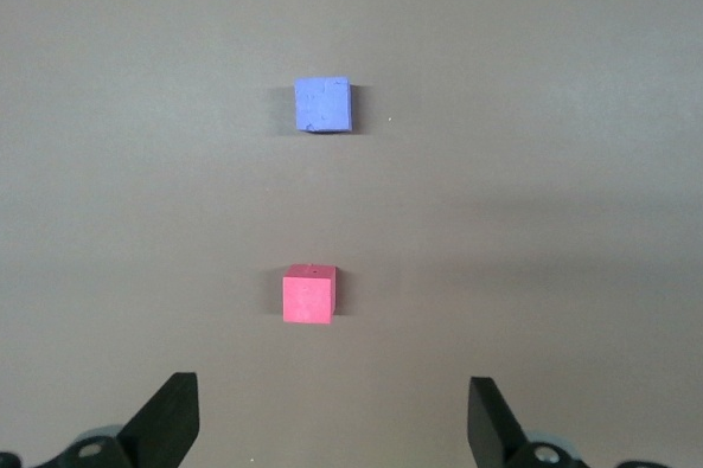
> What's the sideways correction so the jaws line up with the block at x=324, y=98?
Left by 0.035 metres.
> 0.2 metres forward along the gripper axis — would that still leave it short of the block at x=324, y=98?
Yes.
